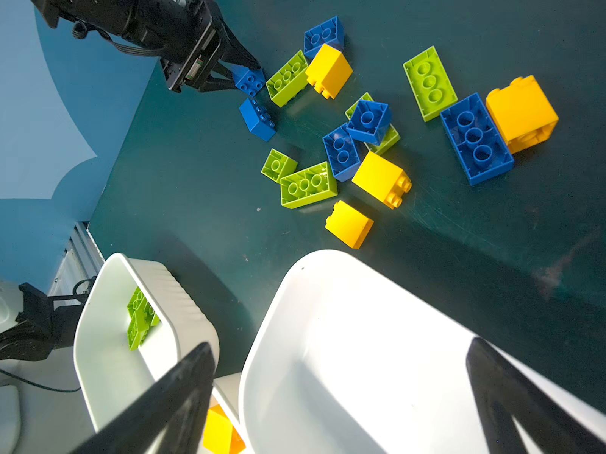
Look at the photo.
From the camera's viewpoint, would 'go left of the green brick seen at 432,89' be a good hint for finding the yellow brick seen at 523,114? No
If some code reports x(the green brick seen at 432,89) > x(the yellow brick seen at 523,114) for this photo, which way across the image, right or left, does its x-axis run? Left
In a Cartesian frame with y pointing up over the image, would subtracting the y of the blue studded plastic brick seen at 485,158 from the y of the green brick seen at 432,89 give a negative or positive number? Positive
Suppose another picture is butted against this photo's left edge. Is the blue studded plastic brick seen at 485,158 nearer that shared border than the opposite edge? No
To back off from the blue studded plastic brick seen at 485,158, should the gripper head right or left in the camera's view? Left
